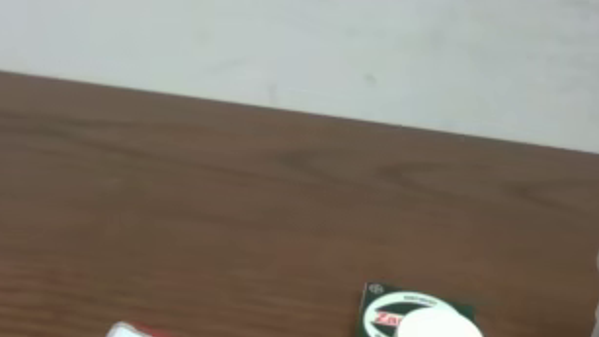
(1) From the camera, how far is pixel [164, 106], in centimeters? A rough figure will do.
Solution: About 60 centimeters.
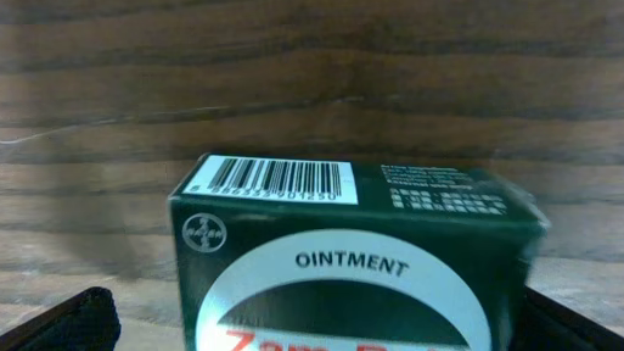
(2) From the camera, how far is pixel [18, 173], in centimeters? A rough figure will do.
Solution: About 9 centimeters.
